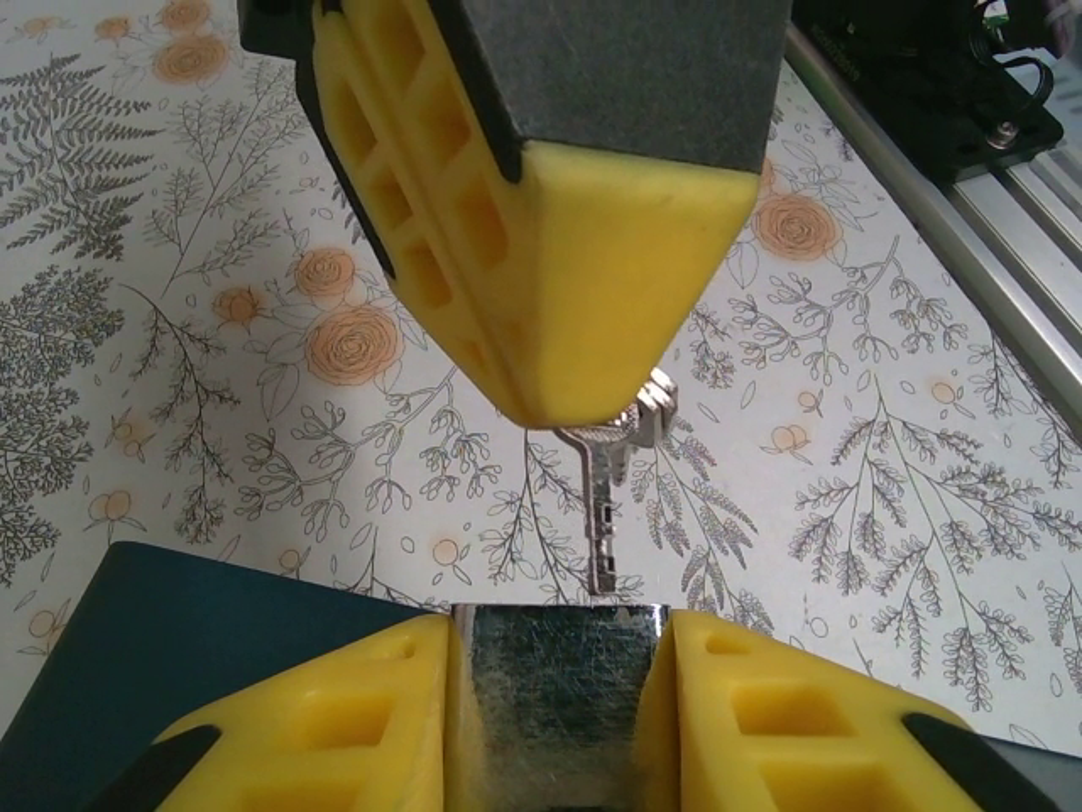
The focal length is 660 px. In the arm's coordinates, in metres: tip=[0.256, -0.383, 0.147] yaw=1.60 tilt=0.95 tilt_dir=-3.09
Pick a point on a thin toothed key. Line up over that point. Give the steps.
Thin toothed key: pixel (604, 510)
Where the gripper would land: (559, 648)
Offset right in the picture: about 0.006 m
Offset up in the picture: about 0.017 m
Picture right, in the arm's axes = (cos(yaw), sin(yaw)) = (cos(1.60), sin(1.60)) = (-0.029, 1.000)
Picture up, in the arm's axes = (-sin(yaw), cos(yaw)) = (-1.000, -0.029)
Move = offset right * picture right + offset up * picture up = 0.006 * (-0.029, 1.000) + 0.017 * (-1.000, -0.029) = (-0.017, 0.006) m
New position = tip + move = (0.256, -0.383) + (-0.017, 0.006) = (0.239, -0.377) m
Length of the move = sqrt((-0.017)^2 + 0.006^2) = 0.018 m
Lined up to begin with (within 0.02 m)? 0.018 < 0.02, so yes
